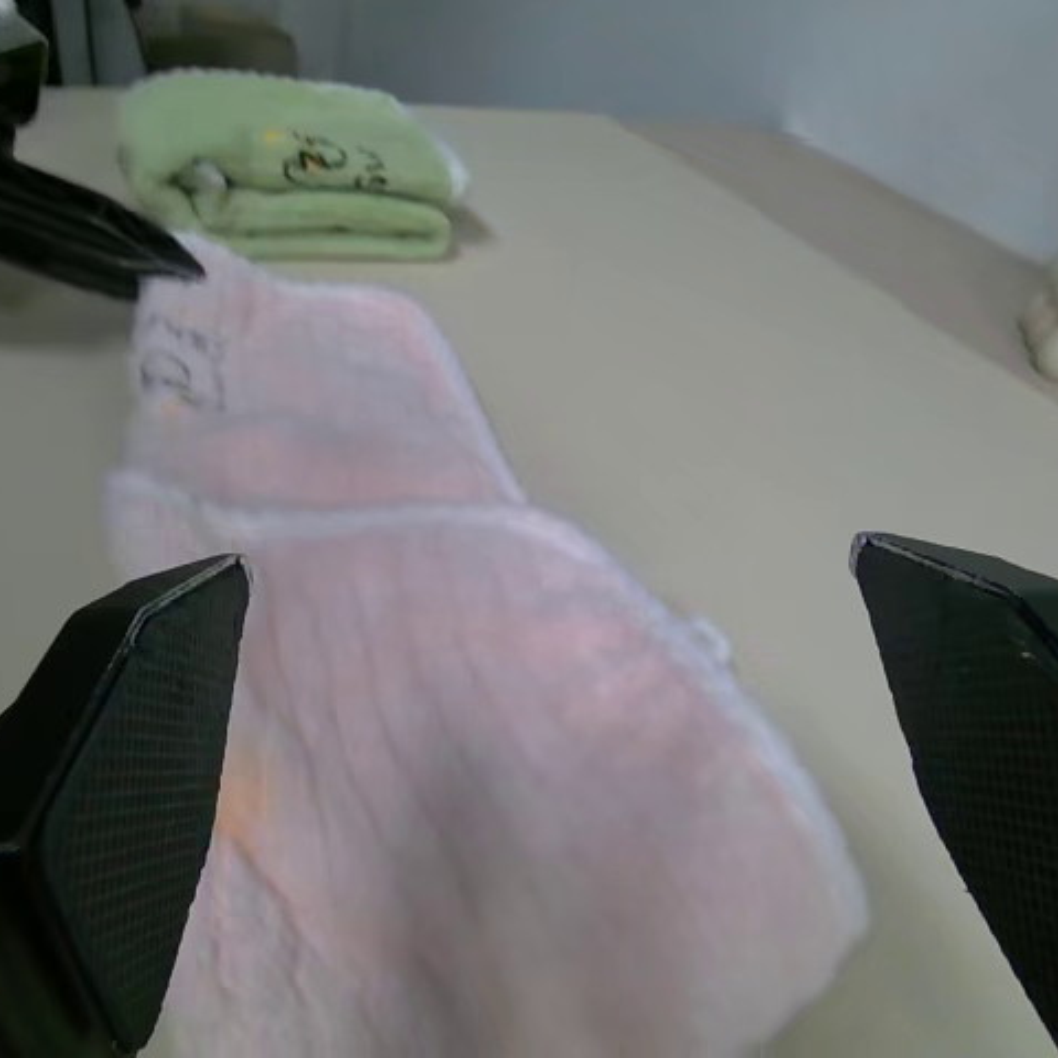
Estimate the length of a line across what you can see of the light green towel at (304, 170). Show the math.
True span ≈ 15.8 cm
Edges: (122, 151), (462, 188)
Apparent span = √((462 − 122)² + (188 − 151)²) = 342 px
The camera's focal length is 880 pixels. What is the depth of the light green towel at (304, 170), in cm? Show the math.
Distance = focal length × true span / apparent span = 880 × 15.8 / 342 = 40.7 cm
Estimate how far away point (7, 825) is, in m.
0.056
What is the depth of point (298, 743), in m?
0.191
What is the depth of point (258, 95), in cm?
44.6
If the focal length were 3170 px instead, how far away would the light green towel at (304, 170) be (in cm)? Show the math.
Distance = focal length × true span / apparent span = 3170 × 15.8 / 342 = 146.5 cm
